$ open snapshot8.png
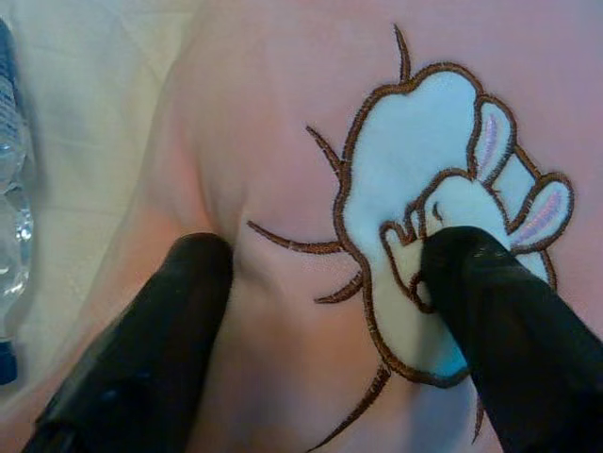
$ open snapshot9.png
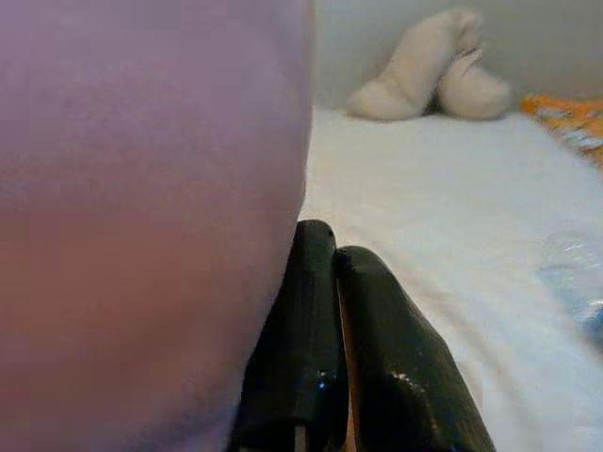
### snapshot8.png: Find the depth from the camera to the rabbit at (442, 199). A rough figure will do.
~10 centimetres

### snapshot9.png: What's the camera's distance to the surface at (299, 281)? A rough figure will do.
~7 centimetres

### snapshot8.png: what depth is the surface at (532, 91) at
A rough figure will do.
~11 centimetres

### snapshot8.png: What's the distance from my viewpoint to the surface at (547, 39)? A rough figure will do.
~11 centimetres

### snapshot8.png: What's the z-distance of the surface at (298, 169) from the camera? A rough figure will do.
~9 centimetres

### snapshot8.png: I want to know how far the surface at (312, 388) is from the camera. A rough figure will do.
~9 centimetres

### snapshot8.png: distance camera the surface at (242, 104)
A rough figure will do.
~9 centimetres

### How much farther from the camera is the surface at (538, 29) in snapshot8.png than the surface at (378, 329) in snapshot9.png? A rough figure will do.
4 centimetres

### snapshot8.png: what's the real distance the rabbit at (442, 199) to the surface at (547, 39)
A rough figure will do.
~6 centimetres

